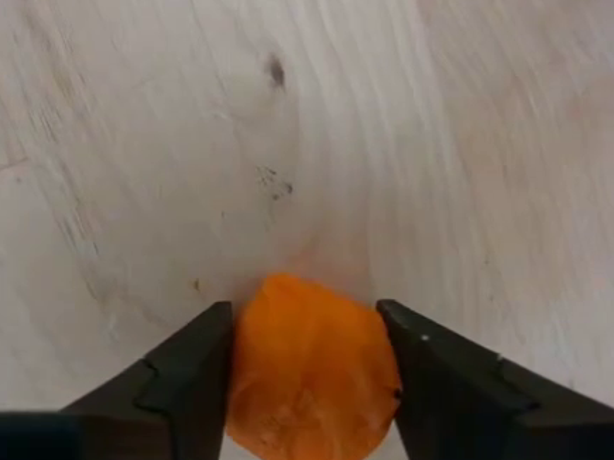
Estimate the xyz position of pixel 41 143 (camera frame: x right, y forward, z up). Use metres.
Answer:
(-0.061, 0.099, 0.020)

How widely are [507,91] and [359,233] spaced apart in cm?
4.8

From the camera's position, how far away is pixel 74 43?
0.316 feet

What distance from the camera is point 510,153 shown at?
11.8cm

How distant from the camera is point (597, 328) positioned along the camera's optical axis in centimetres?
13.0

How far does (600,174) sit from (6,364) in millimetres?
157

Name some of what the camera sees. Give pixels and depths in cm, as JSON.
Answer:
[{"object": "counter", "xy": [88, 154], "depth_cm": 10.1}]

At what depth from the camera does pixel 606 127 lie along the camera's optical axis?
4.74 inches

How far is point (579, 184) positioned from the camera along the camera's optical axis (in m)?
0.122

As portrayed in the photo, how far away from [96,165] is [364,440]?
8.5 centimetres

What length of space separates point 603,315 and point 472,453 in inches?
3.27

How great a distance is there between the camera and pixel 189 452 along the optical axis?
0.065m

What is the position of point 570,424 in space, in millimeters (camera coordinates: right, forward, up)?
(28, 51, -21)

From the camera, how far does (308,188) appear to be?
11.1cm

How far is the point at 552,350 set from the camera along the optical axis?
12.9 cm
